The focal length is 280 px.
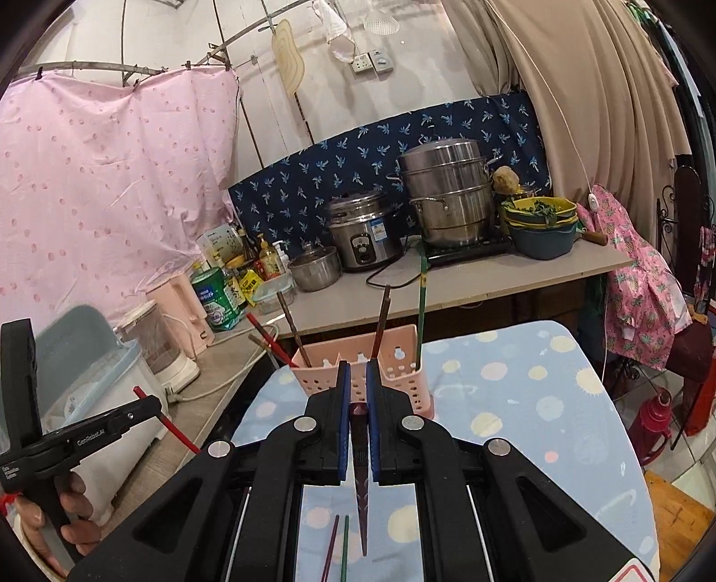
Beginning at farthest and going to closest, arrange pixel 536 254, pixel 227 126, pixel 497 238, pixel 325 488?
pixel 227 126, pixel 497 238, pixel 536 254, pixel 325 488

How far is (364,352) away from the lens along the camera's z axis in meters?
0.42

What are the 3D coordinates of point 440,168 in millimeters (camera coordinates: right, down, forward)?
(229, -345, 700)

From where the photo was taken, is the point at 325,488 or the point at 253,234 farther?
the point at 253,234

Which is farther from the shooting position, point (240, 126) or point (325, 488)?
point (240, 126)

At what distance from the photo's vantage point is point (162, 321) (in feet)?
1.98

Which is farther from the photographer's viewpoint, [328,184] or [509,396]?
[328,184]

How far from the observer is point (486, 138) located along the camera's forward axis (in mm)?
935

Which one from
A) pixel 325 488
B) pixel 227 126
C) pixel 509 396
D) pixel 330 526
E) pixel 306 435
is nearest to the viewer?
pixel 306 435

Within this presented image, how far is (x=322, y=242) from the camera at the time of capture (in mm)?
1305

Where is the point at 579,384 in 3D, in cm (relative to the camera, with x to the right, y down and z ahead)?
(34.9, 14.3, 31.5)

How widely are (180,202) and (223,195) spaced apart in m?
0.28

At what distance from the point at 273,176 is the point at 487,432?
1234 millimetres

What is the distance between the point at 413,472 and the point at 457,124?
119.6 cm

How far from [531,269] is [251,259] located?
1.04m

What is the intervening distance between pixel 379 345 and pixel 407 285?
0.41 m

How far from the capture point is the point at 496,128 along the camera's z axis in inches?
34.91

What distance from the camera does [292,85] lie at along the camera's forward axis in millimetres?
848

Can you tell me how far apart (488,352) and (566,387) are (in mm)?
172

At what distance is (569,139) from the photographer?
719 mm

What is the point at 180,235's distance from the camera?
0.93m

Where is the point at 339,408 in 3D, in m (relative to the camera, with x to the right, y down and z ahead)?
(-0.006, 0.039, 0.087)

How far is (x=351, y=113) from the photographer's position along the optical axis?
3.531 ft
